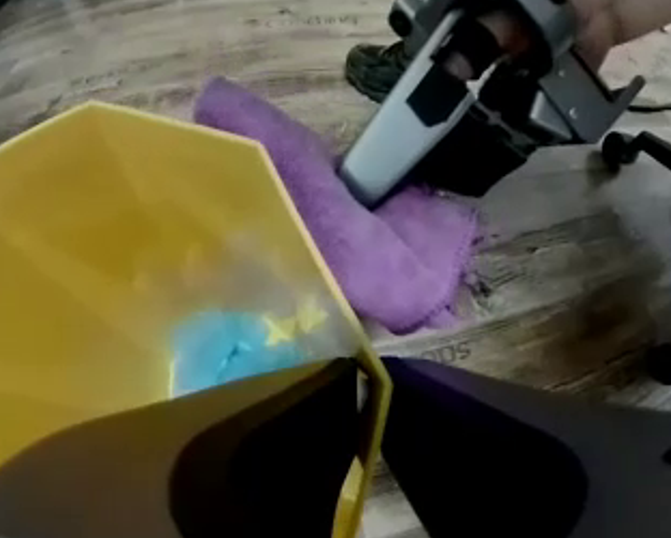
- Which lies at the greater depth: point x=362, y=211 or point x=239, y=61? Answer in a sentence.
- Between point x=362, y=211 and point x=239, y=61, the object deeper in the scene is point x=239, y=61.
- Of point x=570, y=289 and point x=388, y=214, which sits deeper in the scene? Answer in a sentence.
- Between point x=570, y=289 and point x=388, y=214, the object deeper in the scene is point x=570, y=289.
- how far away is point x=631, y=3 from the camera in this shot
Use millimeters. Answer in a sentence.
- Point x=631, y=3 sits 105 mm from the camera.
